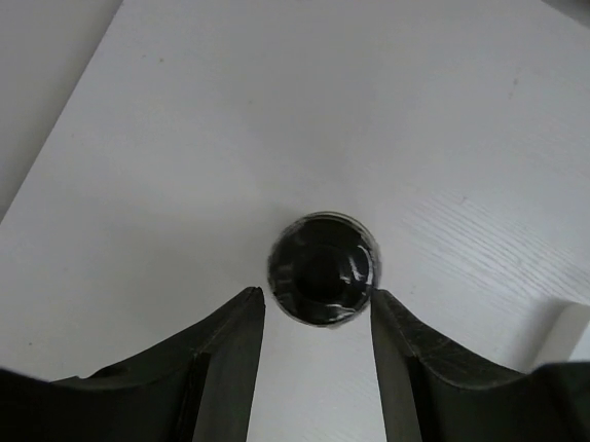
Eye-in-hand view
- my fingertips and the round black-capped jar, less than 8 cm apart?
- yep
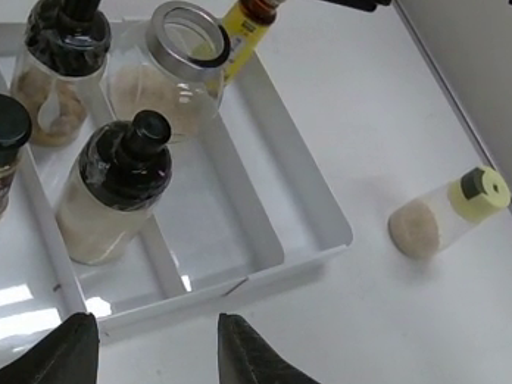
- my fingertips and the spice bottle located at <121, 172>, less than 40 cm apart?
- yep
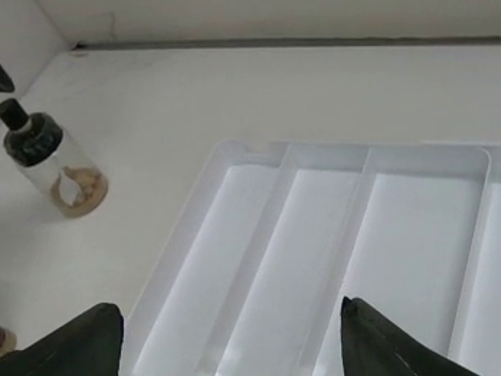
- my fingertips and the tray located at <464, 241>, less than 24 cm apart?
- nope
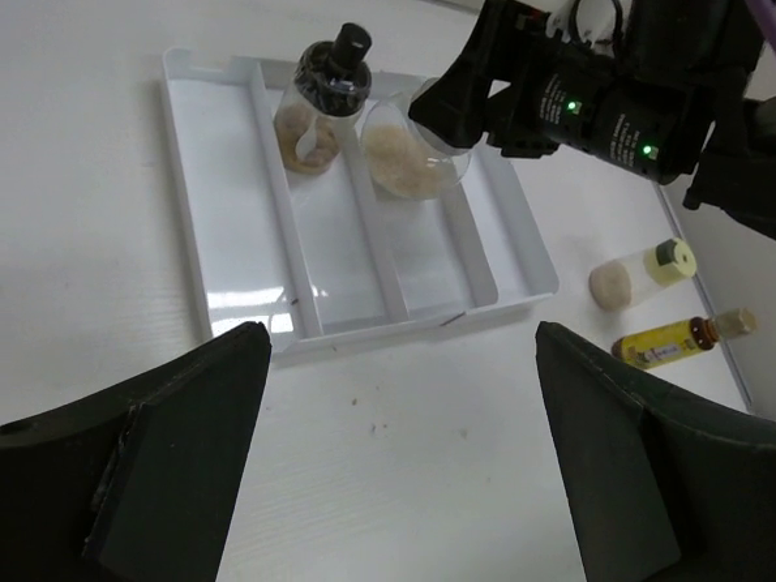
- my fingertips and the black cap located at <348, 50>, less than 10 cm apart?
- nope
